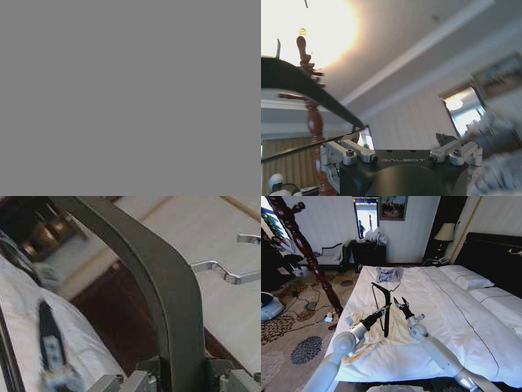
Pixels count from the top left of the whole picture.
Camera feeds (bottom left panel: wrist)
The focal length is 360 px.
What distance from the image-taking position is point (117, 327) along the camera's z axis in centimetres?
223.8

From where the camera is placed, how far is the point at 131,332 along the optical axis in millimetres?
2176

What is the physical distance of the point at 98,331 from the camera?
7.473 ft

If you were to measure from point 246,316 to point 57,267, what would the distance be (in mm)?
1474

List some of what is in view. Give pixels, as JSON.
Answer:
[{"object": "hanger", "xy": [135, 246]}]

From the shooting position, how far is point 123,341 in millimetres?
2177

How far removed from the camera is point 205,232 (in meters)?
2.378

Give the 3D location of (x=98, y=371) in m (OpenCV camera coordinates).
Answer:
(-0.142, 0.352, 1.639)

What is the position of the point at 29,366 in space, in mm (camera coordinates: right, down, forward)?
(-283, 205, 1043)

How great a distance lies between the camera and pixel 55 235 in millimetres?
2616

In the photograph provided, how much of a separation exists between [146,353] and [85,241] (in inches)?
43.89

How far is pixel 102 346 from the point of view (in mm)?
2028

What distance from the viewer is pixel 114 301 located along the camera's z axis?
233.5 centimetres
